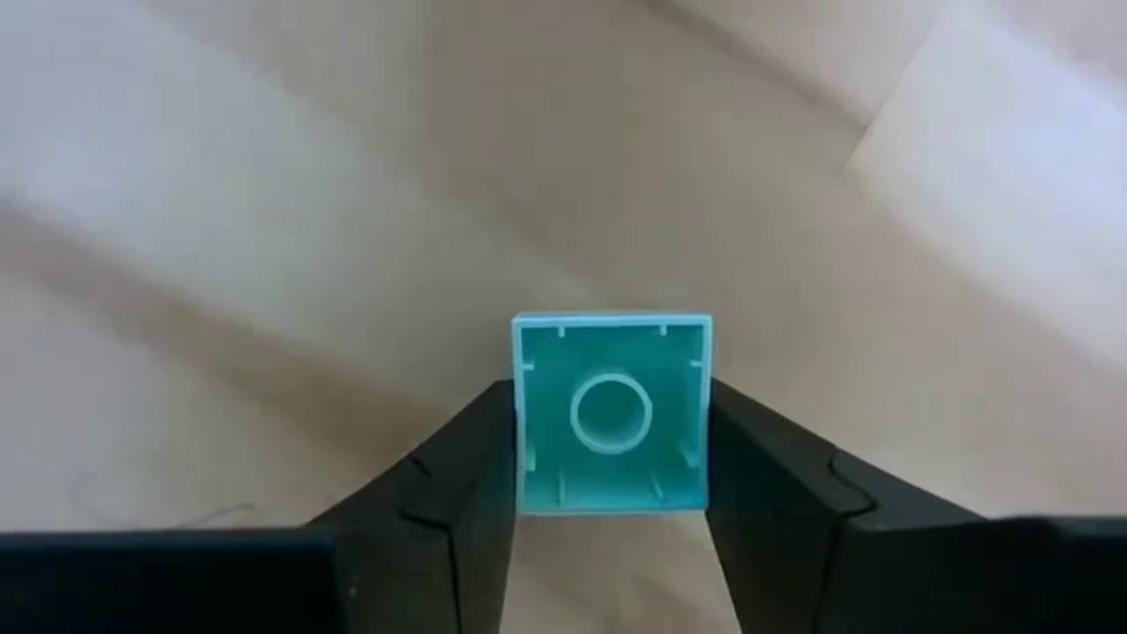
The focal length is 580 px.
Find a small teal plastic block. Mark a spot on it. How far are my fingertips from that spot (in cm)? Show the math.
Where the fingertips would meet: at (616, 412), depth ≈ 10.9 cm
Small teal plastic block: at (611, 368), depth ≈ 9.2 cm
Ahead = object depth - fingertip depth = 9.2 - 10.9 = -1.7 cm
Right of the fingertips ≈ -0.2 cm
Down from the fingertips ≈ -1.0 cm
Total distance = √(ahead² + right² + down²) = √((-1.7)² + (-0.2)² + (-1.0)²) = 2.0 cm
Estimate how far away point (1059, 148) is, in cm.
11.5
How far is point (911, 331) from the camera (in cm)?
11.7
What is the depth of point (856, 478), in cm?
6.7
